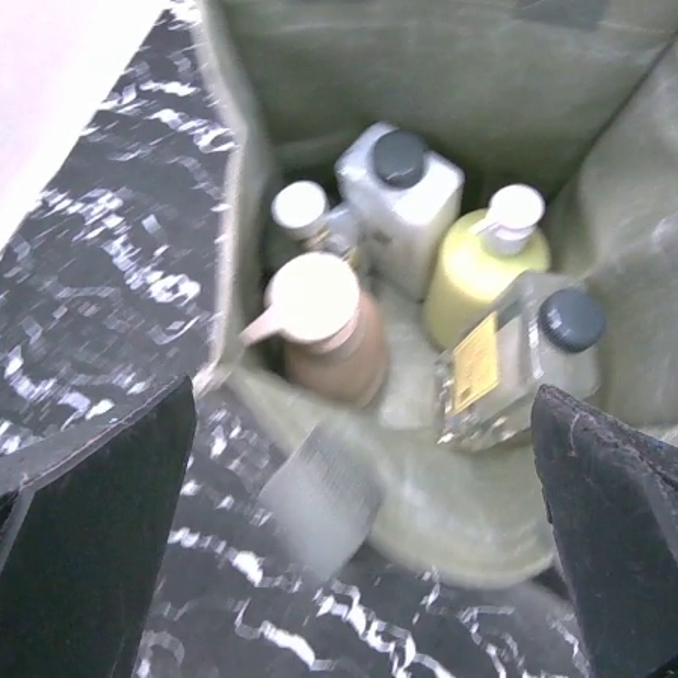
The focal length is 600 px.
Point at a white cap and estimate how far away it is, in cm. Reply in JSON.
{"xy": [298, 209], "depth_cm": 37.4}
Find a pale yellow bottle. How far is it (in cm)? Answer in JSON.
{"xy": [496, 243], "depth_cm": 38.0}
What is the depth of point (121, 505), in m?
0.108
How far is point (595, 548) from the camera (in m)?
0.104
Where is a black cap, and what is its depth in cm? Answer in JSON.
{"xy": [570, 314], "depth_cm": 33.1}
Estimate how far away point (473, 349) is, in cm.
41.3
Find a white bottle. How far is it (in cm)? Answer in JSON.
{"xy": [402, 187], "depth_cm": 37.3}
